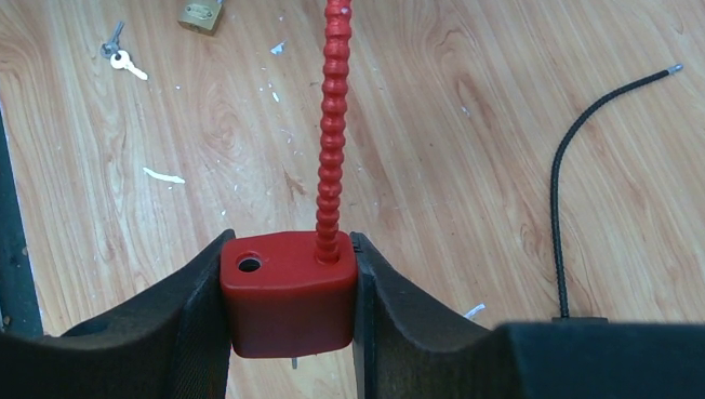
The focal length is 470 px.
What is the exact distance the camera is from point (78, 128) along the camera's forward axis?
0.347 m

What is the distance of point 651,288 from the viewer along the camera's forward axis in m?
0.364

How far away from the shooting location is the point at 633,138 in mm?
386

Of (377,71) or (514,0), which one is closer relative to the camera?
(377,71)

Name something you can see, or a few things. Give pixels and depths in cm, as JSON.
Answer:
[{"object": "red plastic lock block", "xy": [288, 294], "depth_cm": 10.9}]

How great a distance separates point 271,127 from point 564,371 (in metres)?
0.344

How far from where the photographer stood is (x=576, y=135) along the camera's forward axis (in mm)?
383

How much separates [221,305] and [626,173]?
368 millimetres

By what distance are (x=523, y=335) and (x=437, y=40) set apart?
38.5 centimetres

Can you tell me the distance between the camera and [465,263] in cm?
35.4

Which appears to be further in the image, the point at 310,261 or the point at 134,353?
the point at 310,261

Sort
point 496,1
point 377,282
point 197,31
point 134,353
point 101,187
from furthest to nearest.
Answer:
point 496,1 > point 197,31 > point 101,187 > point 377,282 > point 134,353

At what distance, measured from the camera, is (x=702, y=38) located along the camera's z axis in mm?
410

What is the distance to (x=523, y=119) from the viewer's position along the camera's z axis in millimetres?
381

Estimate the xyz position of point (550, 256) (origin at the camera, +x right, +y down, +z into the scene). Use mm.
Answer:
(147, 42, 362)

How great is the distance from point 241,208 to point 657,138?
334 millimetres

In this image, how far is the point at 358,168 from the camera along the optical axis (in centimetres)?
36.1

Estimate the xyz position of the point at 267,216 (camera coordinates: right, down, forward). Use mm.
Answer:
(-65, 13, 347)
